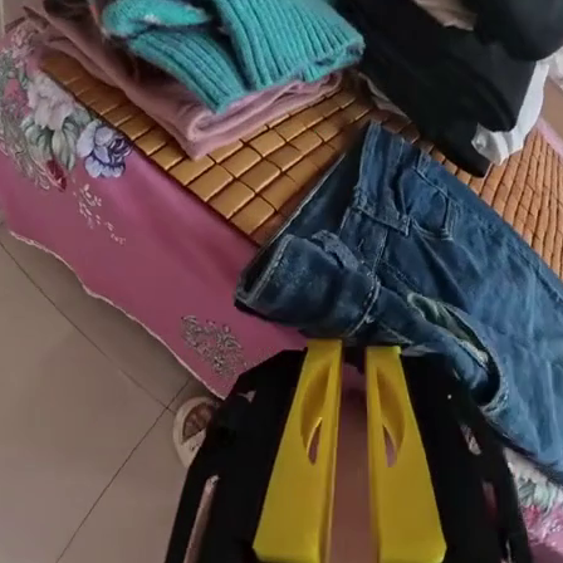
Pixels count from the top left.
the depth at the spot at pixel (147, 465)?
[a] 40.5 centimetres
[b] 73.0 centimetres
b
Measure the spot at pixel (147, 465) to the spot at pixel (361, 103), straight line.
[a] 151.8 centimetres
[b] 47.6 centimetres
[c] 271.0 centimetres
[d] 85.0 centimetres
d
Of the spot at pixel (101, 316) and the spot at pixel (361, 103), which is a longer way from the camera?
[a] the spot at pixel (101, 316)
[b] the spot at pixel (361, 103)
a
What's the z-distance of the spot at pixel (269, 209) from the camera?
[a] 67.8 centimetres
[b] 37.5 centimetres
b
I need to know which is nearer the camera, the spot at pixel (182, 161) or the spot at pixel (73, 292).
[a] the spot at pixel (73, 292)
[b] the spot at pixel (182, 161)
b
What distance separates the spot at pixel (211, 150) from the camera?
[a] 57.8 centimetres
[b] 37.3 centimetres
b
What distance is there between the spot at pixel (211, 150) and the spot at pixel (73, 292)?
[a] 161.0 centimetres
[b] 106.3 centimetres
[c] 46.3 centimetres
[d] 70.2 centimetres
d
distance from the spot at pixel (101, 316) to the spot at pixel (269, 209)?
[a] 14.4 centimetres
[b] 40.6 centimetres
[c] 68.3 centimetres
[d] 24.1 centimetres
c
